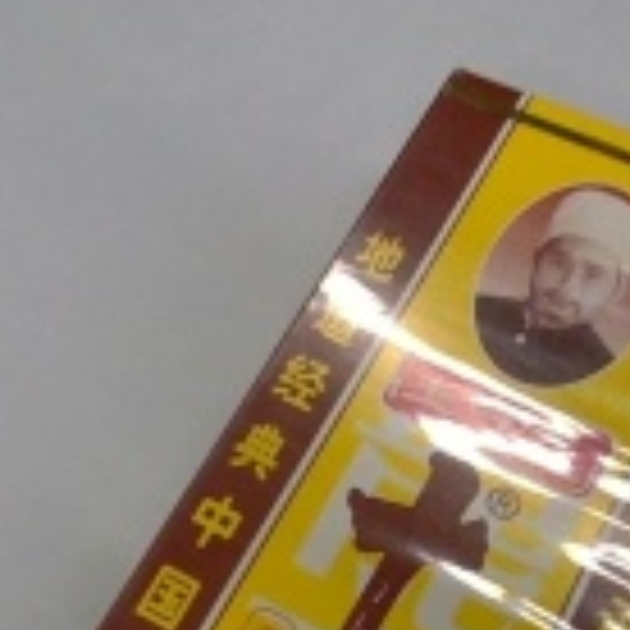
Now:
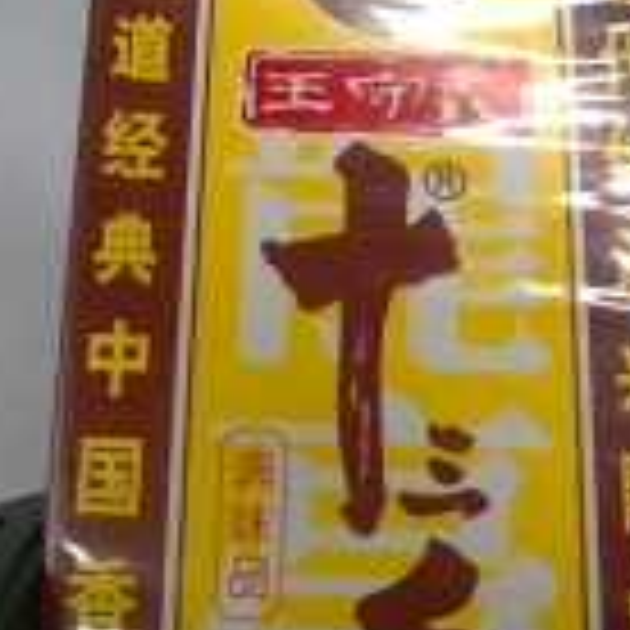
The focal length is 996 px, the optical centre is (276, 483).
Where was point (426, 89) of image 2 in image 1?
moved
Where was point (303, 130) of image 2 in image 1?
moved
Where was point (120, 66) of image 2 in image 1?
moved
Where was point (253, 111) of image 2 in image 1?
moved
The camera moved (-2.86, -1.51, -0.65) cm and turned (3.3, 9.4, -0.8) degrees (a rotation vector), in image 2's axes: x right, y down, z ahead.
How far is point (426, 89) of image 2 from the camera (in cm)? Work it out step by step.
In image 1: it moved, so can't triangulate
Estimated depth ≈ 8.6 cm
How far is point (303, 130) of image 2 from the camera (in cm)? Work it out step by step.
In image 1: it moved, so can't triangulate
Estimated depth ≈ 8.5 cm
